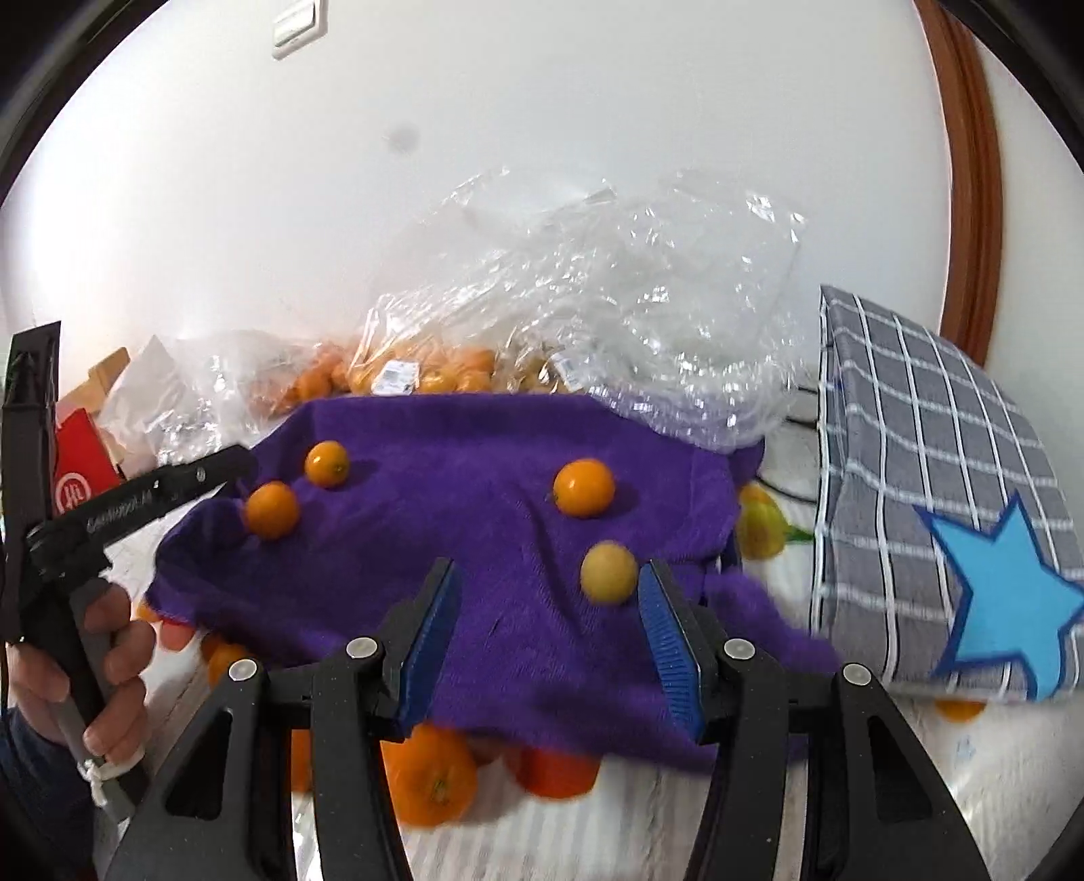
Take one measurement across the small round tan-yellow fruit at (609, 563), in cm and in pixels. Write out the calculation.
True size ≈ 2.8 cm
Edge pixels: (609, 541), (609, 604)
Size in pixels = 604 − 541 = 63 px
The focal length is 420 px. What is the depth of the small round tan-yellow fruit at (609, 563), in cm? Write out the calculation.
Distance = focal length × true size ÷ size in pixels = 420 × 2.8 ÷ 63 = 18.7 cm
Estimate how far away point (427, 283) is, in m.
0.39
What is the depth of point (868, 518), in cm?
18.1
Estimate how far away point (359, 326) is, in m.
0.42
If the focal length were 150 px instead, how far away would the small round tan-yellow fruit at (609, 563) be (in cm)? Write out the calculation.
Distance = focal length × true size ÷ size in pixels = 150 × 2.8 ÷ 63 = 6.7 cm
